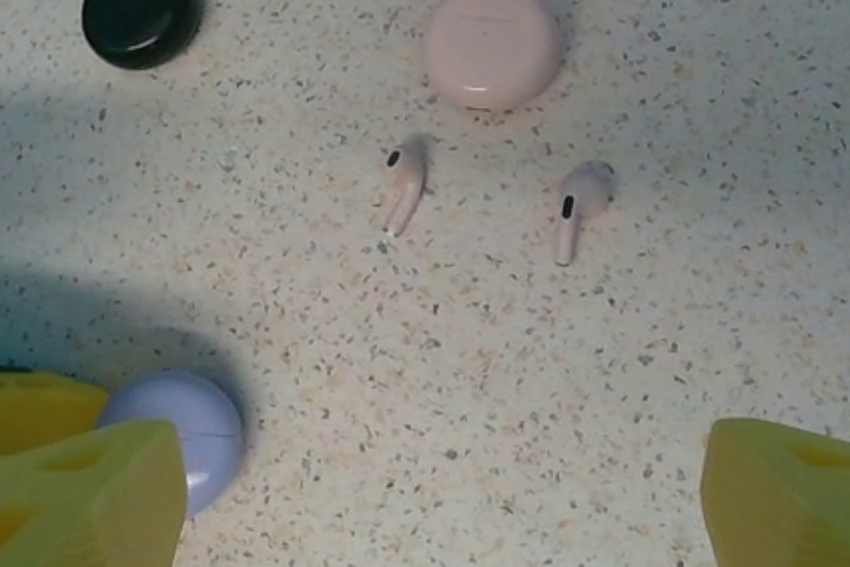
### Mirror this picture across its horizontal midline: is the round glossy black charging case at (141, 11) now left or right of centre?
left

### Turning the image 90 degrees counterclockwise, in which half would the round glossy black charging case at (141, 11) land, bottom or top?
bottom

